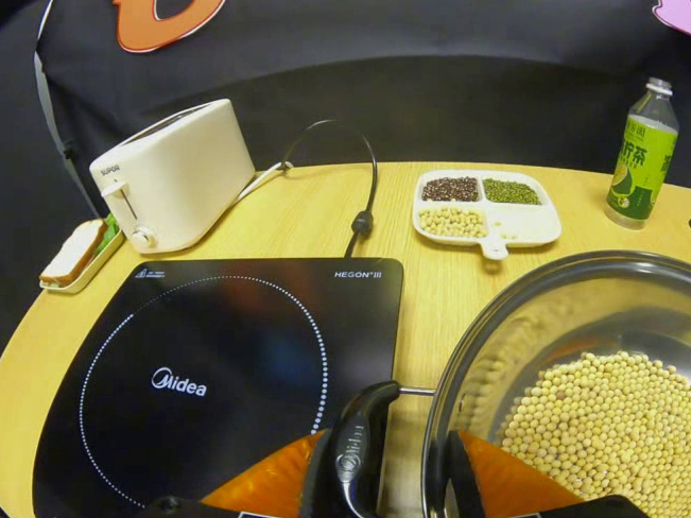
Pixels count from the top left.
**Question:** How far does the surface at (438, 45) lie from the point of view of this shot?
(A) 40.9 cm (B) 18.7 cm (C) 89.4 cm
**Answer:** A

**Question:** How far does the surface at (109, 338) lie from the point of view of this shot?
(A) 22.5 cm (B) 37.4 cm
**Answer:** A

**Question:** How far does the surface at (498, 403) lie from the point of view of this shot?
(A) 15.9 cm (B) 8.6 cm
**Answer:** A

